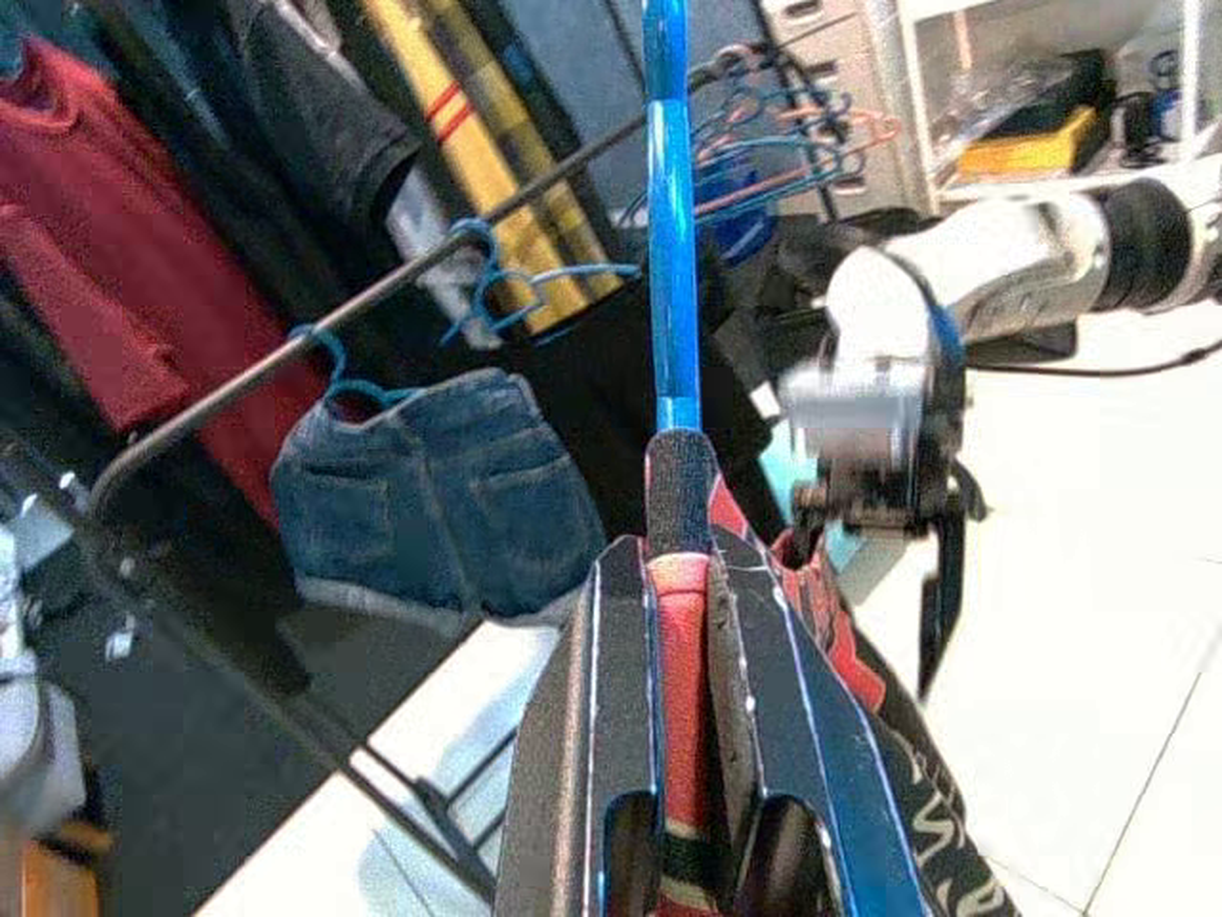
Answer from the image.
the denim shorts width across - 34.6 centimeters.
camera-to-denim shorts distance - 83.7 centimeters.
